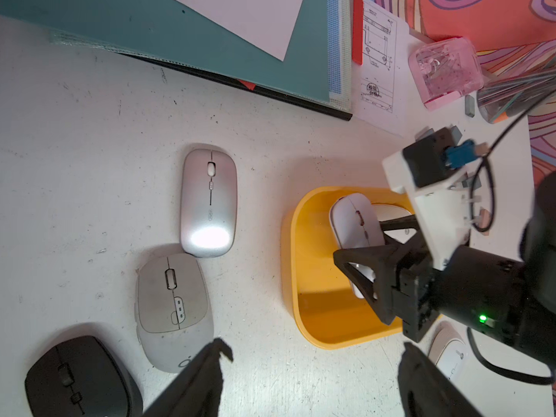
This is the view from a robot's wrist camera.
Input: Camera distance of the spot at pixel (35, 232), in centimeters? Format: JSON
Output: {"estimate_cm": 25.6}
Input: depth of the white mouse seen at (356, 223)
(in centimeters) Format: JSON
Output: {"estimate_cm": 26.9}
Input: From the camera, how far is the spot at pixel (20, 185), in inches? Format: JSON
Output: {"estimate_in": 10.1}
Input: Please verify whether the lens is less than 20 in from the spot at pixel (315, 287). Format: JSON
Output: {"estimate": true}
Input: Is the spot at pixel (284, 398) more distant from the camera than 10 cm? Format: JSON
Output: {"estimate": true}
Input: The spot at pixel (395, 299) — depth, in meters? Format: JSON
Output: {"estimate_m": 0.204}
